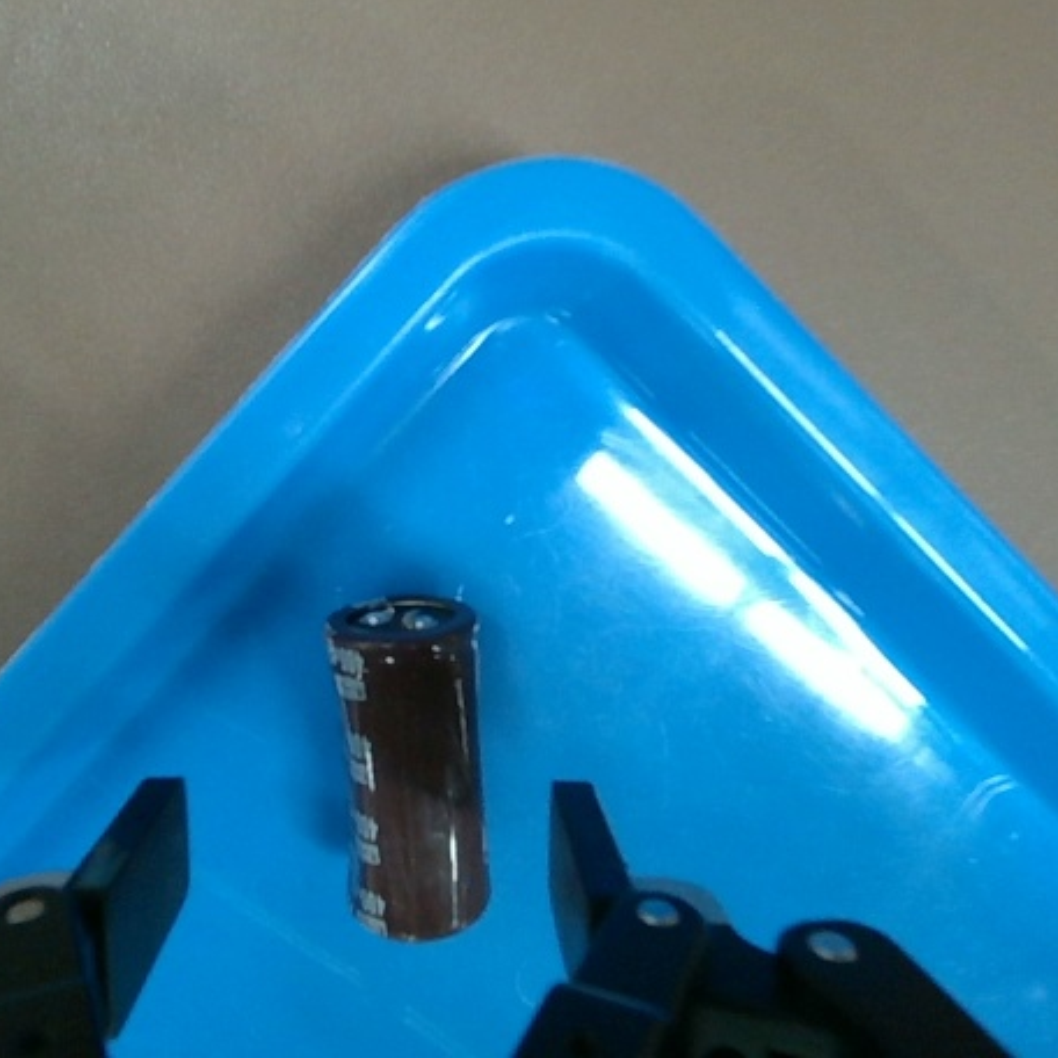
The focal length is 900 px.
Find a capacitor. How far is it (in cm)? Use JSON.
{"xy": [409, 766], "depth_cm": 16.2}
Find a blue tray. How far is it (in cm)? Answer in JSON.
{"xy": [787, 527], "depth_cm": 18.6}
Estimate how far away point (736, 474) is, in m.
0.18
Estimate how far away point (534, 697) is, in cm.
19.2
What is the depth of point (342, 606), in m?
0.18
